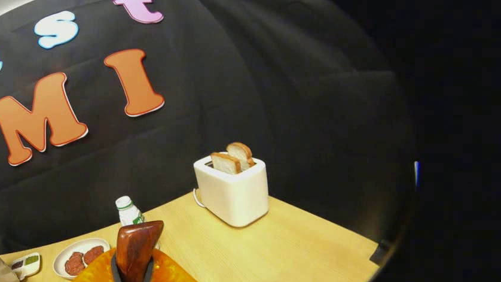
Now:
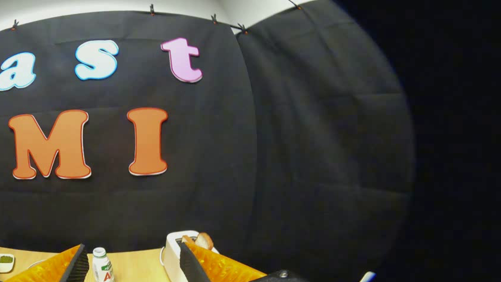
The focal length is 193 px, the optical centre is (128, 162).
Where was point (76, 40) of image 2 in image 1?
[31, 21]
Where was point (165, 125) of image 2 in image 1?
[145, 62]
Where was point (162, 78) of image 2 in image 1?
[125, 25]
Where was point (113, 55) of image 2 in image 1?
[71, 20]
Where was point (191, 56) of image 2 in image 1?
[146, 4]
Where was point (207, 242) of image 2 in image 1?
[243, 150]
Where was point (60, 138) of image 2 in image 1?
[44, 105]
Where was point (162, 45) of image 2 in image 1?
[115, 1]
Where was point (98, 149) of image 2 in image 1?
[87, 103]
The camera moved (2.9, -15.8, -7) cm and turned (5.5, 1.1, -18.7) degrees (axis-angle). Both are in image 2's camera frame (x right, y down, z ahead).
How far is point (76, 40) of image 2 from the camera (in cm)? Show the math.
Same point in image 1: (31, 21)
Lens distortion: too large to triangulate
Depth: about 70.3 cm
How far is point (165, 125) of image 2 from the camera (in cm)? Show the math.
Same point in image 1: (145, 62)
Lens distortion: too large to triangulate
Depth: about 77.5 cm
